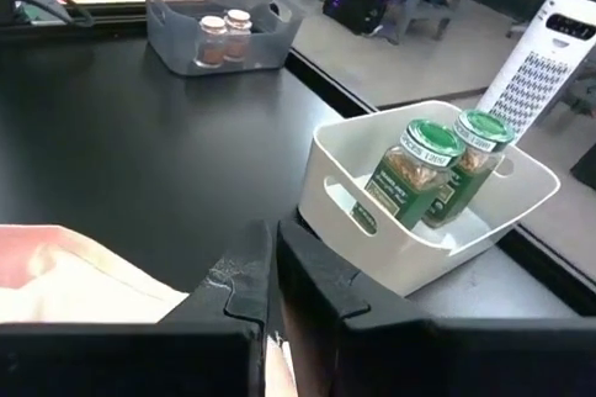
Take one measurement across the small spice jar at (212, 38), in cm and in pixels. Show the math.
Physical span: about 6.5 cm
Edge pixels: (208, 68), (215, 17)
Span in the image = sqrt((215 - 208)^2 + (68 - 17)^2) = 51 px
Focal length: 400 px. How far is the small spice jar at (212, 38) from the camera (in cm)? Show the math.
Depth = focal length * physical span / span in the image = 400 * 6.5 / 51 = 51.0 cm
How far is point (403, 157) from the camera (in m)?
0.311
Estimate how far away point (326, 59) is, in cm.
270.0
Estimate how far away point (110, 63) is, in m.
0.514
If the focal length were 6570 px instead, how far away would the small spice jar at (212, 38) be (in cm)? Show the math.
Depth = focal length * physical span / span in the image = 6570 * 6.5 / 51 = 837.4 cm
